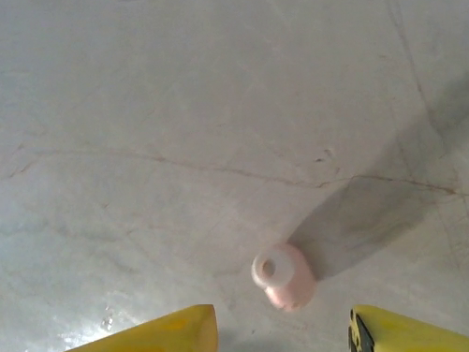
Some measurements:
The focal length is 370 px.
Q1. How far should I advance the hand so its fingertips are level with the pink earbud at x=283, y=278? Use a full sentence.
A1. The axial distance from the jaws to the pink earbud at x=283, y=278 is 28 millimeters.

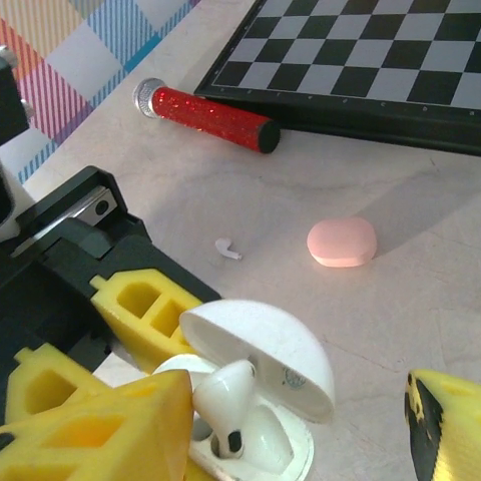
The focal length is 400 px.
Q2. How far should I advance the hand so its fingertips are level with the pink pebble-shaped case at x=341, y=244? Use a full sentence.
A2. The axial distance from the jaws to the pink pebble-shaped case at x=341, y=244 is 231 millimeters.

